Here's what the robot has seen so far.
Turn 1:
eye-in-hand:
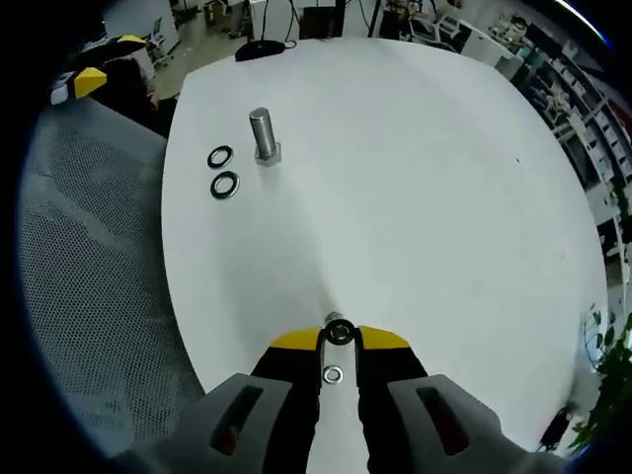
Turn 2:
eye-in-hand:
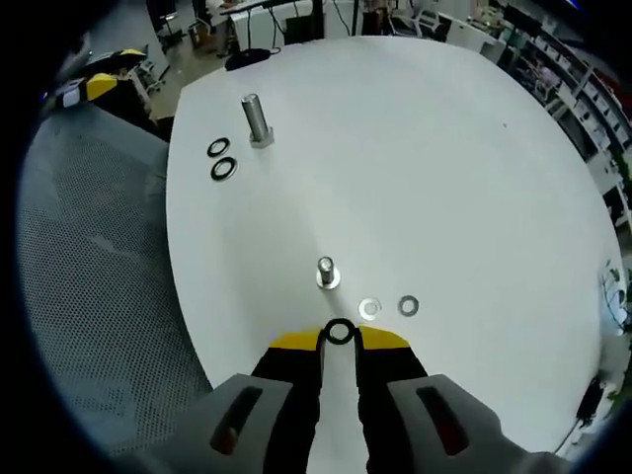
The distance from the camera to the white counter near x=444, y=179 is 222 millimeters.
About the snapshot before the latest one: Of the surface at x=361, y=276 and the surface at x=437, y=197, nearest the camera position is the surface at x=361, y=276.
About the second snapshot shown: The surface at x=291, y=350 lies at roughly 80 millimeters from the camera.
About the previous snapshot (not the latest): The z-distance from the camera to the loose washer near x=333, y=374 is 164 millimeters.
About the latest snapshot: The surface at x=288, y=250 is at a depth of 193 millimeters.
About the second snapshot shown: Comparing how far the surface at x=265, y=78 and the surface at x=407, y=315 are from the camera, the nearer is the surface at x=407, y=315.
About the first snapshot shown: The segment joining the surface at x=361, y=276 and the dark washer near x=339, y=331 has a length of 82 millimeters.
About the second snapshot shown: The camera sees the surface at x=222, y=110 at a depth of 277 millimeters.
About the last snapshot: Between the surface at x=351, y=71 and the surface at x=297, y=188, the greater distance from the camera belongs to the surface at x=351, y=71.
